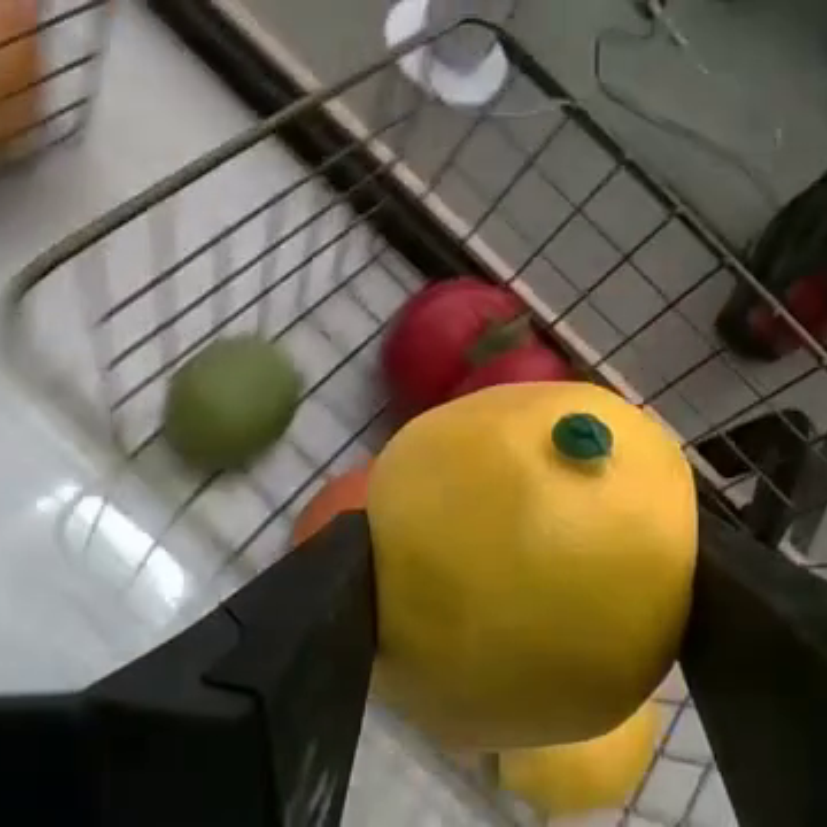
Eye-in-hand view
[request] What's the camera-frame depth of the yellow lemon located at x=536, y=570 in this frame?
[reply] Roughly 9 centimetres.
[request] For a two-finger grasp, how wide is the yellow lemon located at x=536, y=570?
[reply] Probably around 4 centimetres.
